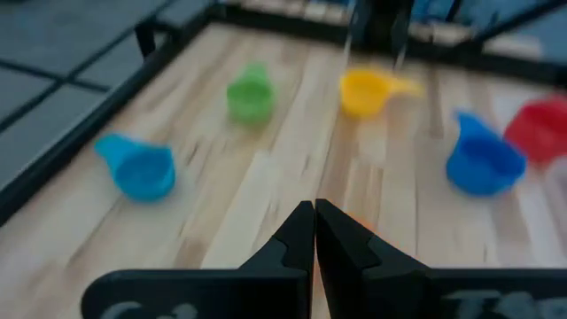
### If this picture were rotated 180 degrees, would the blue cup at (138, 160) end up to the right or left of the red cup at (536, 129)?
Right

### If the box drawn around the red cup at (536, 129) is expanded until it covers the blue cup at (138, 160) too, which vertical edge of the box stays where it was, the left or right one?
Right

